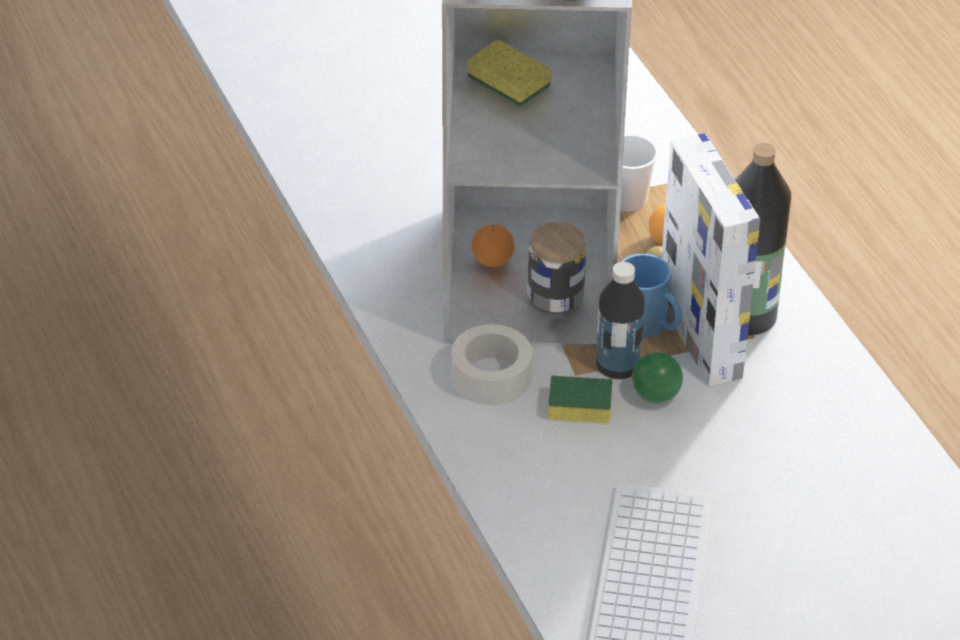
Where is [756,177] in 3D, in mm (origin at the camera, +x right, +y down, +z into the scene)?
(380, -196, 3567)

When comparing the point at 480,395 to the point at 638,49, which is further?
the point at 638,49

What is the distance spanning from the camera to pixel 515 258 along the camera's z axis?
3.847 meters

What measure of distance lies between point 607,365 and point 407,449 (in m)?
0.816

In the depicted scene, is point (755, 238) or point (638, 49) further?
point (638, 49)

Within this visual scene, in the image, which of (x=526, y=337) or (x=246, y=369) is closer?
(x=526, y=337)

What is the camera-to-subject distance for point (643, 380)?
359.8 centimetres

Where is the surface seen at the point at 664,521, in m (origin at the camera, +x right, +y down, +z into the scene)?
(0.246, 0.268, 3.458)

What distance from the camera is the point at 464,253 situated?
12.644ft

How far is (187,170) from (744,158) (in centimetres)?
106.0

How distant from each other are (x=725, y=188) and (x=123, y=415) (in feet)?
4.521

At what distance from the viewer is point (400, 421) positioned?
4450 mm

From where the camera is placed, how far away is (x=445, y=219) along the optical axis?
355.9 centimetres

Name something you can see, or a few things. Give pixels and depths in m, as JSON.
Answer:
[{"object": "bottle", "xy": [620, 324], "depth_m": 3.599}, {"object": "cup", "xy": [637, 171], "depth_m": 3.865}]

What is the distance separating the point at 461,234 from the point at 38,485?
93.4 centimetres

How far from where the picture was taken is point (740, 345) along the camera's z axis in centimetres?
362.6

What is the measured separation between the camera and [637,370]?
11.839 ft

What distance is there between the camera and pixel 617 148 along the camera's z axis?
3538 mm
